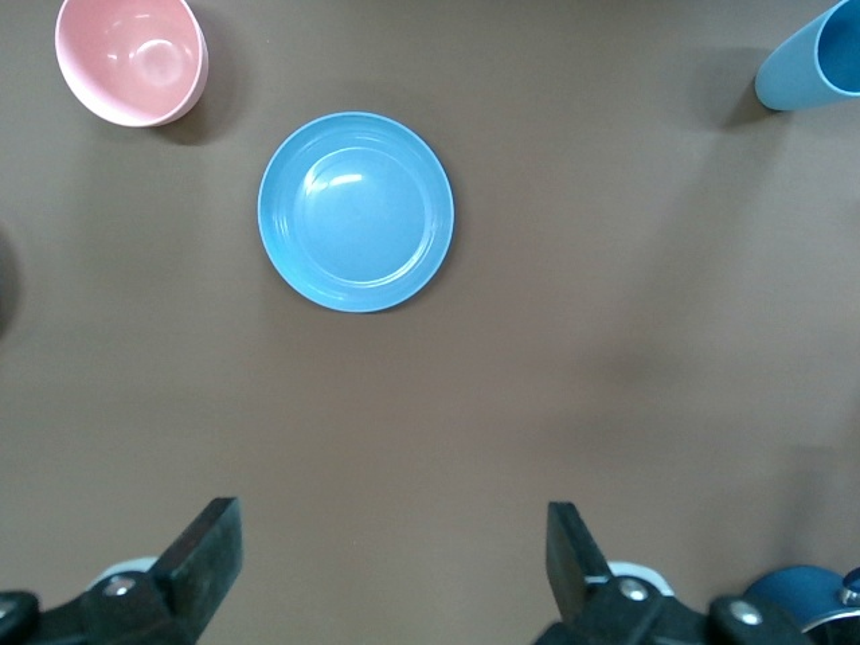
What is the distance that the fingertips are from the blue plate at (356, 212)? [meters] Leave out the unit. 0.423
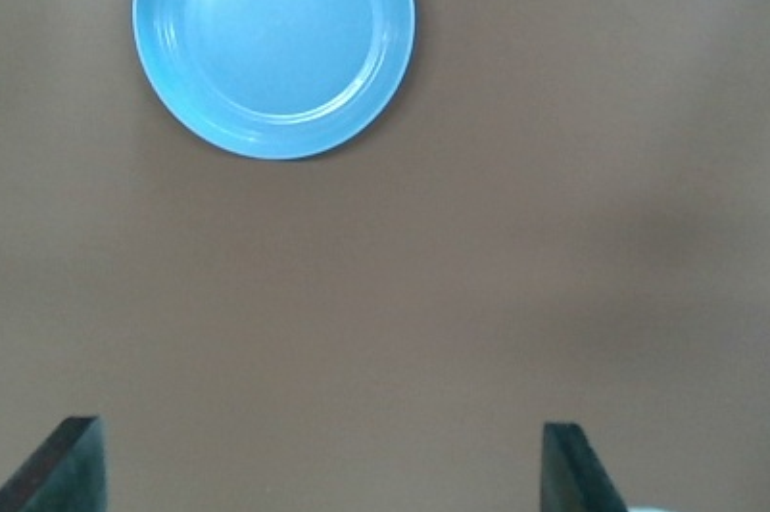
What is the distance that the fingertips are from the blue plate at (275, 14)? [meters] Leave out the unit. 0.418
